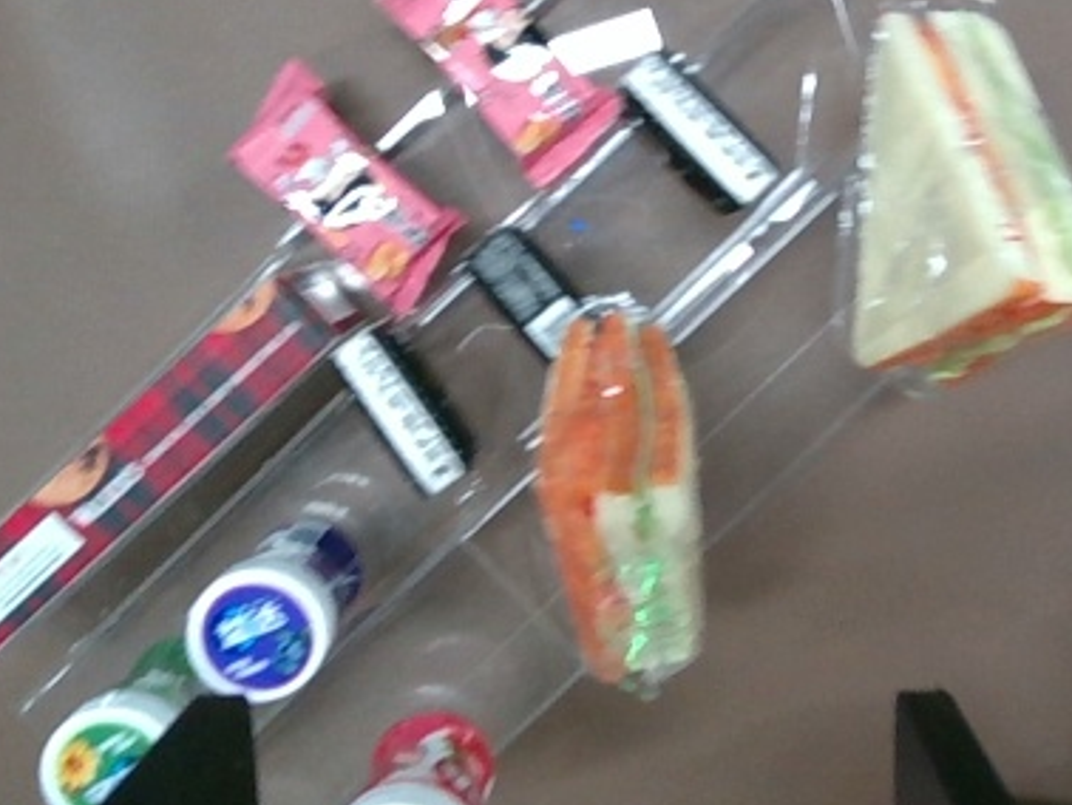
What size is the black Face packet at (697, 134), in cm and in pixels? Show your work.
Physical span ≈ 7.3 cm
Edges: (633, 66), (755, 196)
Span in pixels = √((755 - 633)² + (196 - 66)²) = 178 px
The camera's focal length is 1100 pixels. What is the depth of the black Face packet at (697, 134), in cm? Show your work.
Distance = focal length × physical span / span in pixels = 1100 × 7.3 / 178 = 45.1 cm
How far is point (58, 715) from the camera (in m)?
0.596
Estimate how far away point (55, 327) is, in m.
0.581
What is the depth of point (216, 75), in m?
0.575
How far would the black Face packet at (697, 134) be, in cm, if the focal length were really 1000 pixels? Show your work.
Distance = focal length × physical span / span in pixels = 1000 × 7.3 / 178 = 41.0 cm
